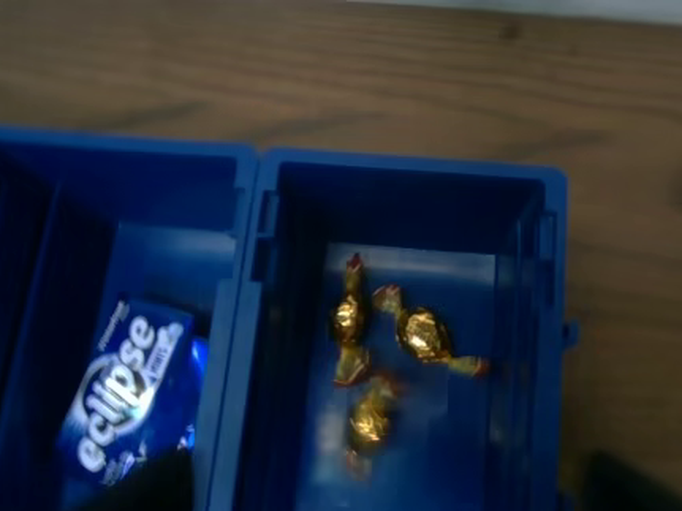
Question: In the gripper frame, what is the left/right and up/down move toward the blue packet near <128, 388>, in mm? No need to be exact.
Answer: left 108, then down 58

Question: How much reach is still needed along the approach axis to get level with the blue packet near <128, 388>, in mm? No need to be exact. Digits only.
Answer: 87

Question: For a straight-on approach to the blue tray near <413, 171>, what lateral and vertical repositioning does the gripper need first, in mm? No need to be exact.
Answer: right 4, then up 27

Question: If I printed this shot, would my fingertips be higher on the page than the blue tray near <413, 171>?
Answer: no

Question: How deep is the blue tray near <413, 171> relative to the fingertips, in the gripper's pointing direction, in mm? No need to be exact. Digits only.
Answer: 97

